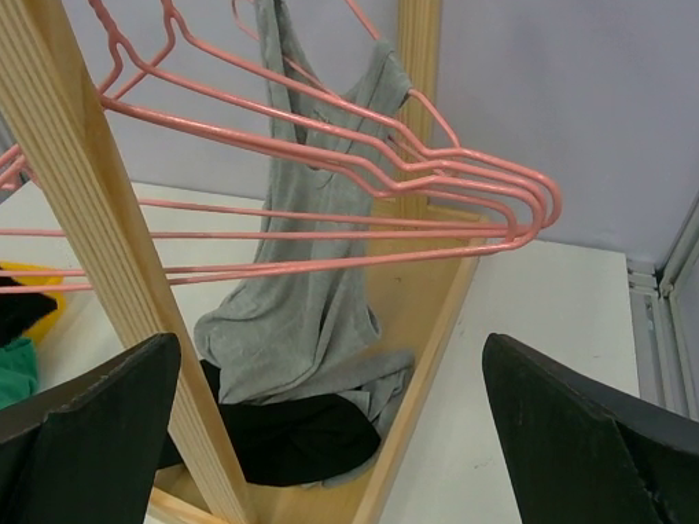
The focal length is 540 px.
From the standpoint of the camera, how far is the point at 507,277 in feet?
2.643

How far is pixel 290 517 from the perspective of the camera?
549 mm

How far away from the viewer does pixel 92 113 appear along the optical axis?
22.1cm

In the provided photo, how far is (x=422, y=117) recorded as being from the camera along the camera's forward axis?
74.2 centimetres

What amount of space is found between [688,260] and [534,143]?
0.925 feet

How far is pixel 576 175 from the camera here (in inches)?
30.89

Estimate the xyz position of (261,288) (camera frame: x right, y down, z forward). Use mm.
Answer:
(-106, 32, 642)

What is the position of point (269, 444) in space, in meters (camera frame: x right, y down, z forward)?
(-0.088, 0.200, 0.581)

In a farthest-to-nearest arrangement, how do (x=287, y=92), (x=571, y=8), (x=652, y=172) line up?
(x=652, y=172) → (x=571, y=8) → (x=287, y=92)

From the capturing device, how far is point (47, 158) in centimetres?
23.7

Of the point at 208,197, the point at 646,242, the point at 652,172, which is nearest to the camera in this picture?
the point at 652,172

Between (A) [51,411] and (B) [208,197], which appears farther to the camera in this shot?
(B) [208,197]

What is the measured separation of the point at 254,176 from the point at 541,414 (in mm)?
884

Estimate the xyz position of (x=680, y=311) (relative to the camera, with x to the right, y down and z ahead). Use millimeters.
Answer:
(479, 72, 783)

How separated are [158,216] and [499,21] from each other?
0.631 metres

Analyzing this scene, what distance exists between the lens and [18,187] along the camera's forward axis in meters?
1.046

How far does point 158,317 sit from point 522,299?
0.596 meters

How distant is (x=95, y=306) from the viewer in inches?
31.16

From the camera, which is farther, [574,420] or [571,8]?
[571,8]

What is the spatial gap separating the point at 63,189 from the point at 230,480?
278 millimetres

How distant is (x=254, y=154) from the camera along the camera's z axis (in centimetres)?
92.0

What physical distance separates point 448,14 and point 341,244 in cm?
37.8
